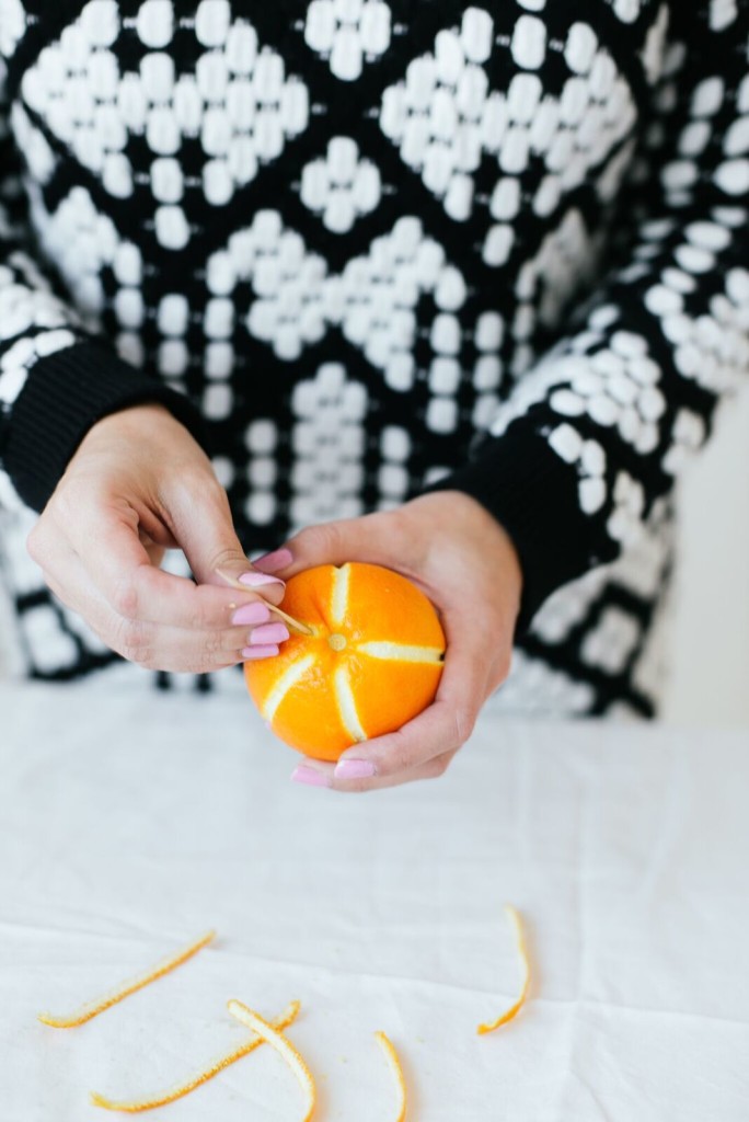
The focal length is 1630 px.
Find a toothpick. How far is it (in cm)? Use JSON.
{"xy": [271, 606], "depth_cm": 59.9}
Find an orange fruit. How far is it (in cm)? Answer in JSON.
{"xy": [349, 660], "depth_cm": 62.5}
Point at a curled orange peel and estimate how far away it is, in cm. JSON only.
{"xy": [200, 1075], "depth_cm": 58.4}
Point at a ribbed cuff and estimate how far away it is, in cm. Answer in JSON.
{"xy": [531, 512], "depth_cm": 68.4}
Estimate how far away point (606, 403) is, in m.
0.71
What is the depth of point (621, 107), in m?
0.71
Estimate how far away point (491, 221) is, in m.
0.72
